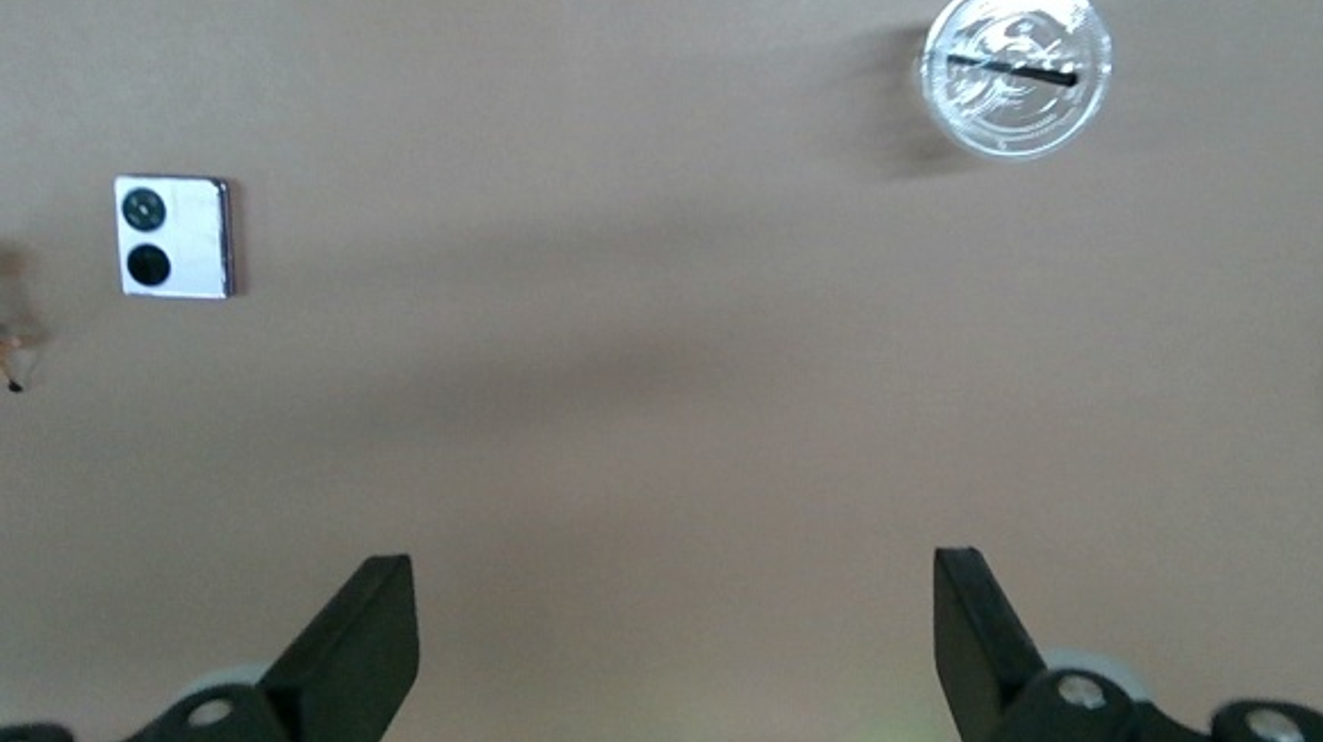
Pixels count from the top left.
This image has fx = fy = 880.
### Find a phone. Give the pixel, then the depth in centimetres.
x=176, y=237, 62 centimeters

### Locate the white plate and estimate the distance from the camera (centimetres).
not in this picture

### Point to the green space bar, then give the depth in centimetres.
no green space bar in this image

